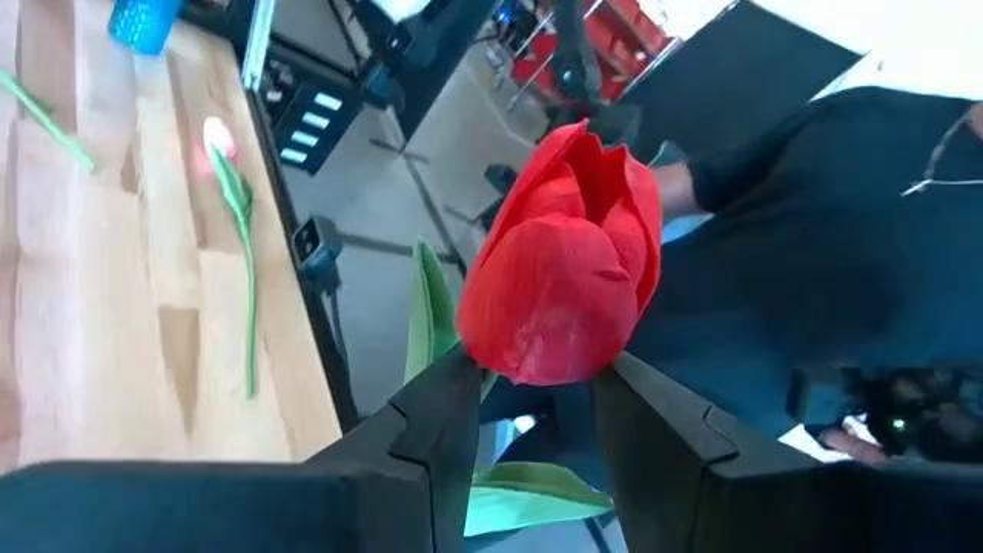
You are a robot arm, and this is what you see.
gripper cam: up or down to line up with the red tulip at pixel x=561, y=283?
Up.
